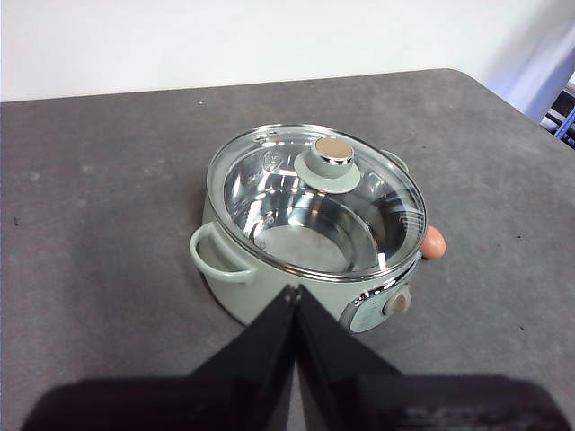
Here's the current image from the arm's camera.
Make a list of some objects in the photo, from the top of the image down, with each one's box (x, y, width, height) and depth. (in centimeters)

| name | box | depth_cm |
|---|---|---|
| glass lid | [208, 125, 219, 157] | 52.2 |
| brown egg | [420, 225, 27, 34] | 56.2 |

